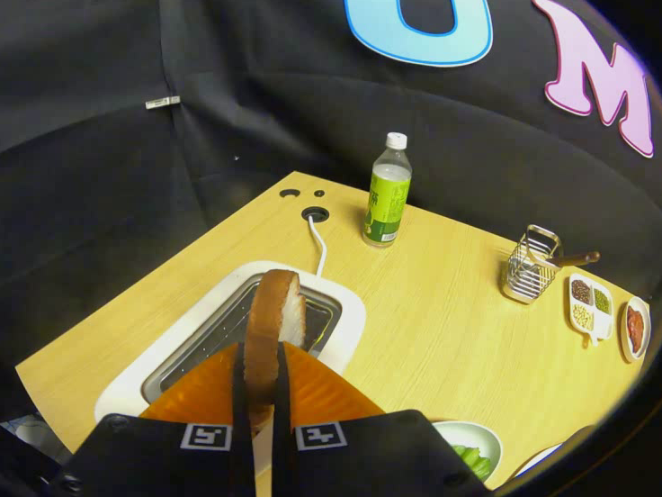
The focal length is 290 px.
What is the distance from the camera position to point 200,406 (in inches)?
3.21

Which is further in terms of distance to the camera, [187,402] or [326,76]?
[326,76]

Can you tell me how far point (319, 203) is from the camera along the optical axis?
62.6cm

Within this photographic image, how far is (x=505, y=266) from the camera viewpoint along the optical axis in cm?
49.1

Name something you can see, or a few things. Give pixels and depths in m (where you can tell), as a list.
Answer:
- toaster [341,318]: 0.201 m
- red-filled dish [634,328]
- white cable [318,246]
- green-labelled bottle [389,191]: 0.442 m
- wooden counter [444,326]: 0.391 m
- wire holder [531,263]

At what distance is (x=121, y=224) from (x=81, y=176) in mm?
189

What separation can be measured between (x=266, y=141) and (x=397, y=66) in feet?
1.357

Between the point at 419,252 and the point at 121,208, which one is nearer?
the point at 419,252

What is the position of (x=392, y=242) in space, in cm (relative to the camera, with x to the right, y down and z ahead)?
(11.0, -1.1, 51.7)

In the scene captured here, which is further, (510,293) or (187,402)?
(510,293)

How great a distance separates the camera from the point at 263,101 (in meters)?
0.641

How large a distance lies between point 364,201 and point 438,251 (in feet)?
0.713

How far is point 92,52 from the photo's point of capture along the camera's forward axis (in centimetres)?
33.0

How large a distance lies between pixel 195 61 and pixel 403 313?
2.604ft

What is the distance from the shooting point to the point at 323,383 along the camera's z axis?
108mm

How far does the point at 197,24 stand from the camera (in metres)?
0.475

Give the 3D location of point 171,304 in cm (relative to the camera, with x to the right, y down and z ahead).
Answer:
(-23.2, 10.1, 38.6)

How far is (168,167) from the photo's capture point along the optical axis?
667 millimetres
